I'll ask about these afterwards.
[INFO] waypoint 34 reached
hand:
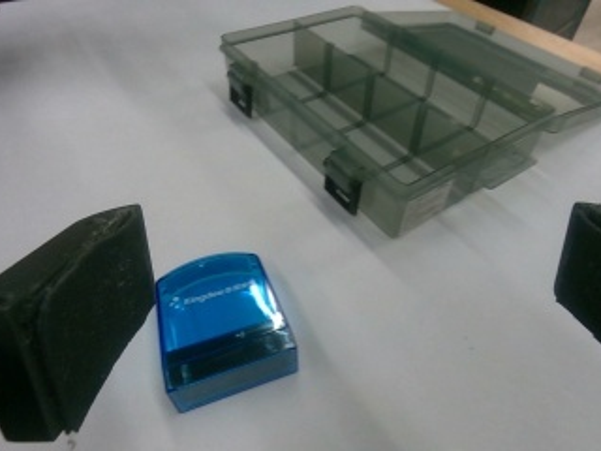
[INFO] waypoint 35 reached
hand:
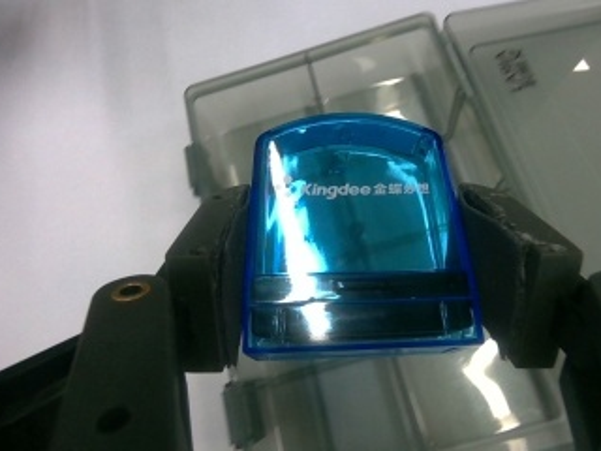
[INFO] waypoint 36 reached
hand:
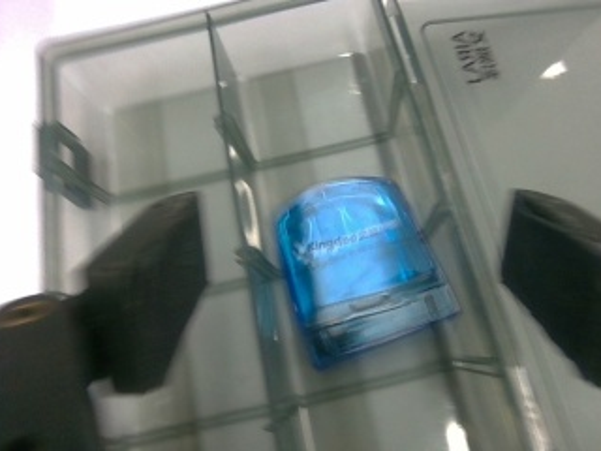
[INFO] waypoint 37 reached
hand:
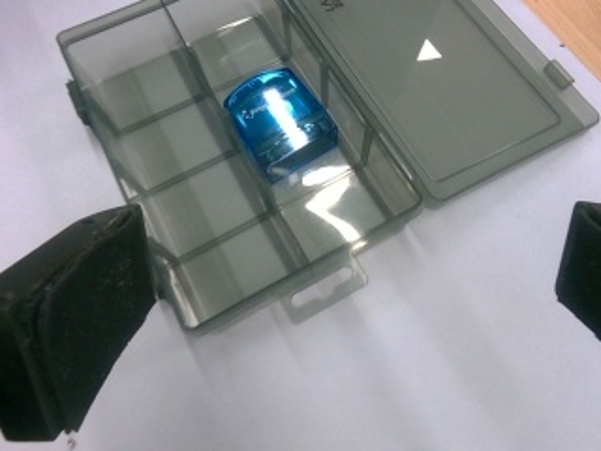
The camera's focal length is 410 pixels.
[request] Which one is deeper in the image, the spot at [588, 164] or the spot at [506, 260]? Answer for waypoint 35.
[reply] the spot at [588, 164]
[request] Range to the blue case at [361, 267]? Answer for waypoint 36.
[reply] 0.139 meters
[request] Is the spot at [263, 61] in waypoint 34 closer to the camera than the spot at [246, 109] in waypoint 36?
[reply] no
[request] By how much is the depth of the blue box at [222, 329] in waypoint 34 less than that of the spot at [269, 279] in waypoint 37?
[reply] 0.066 meters
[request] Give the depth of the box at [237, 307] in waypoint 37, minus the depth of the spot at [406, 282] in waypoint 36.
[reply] 0.052 meters
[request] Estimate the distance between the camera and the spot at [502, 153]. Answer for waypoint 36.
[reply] 0.163 meters
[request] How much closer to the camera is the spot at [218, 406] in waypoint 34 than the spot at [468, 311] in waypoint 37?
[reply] 0.058 meters
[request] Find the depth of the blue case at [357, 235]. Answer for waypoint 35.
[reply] 0.086 meters
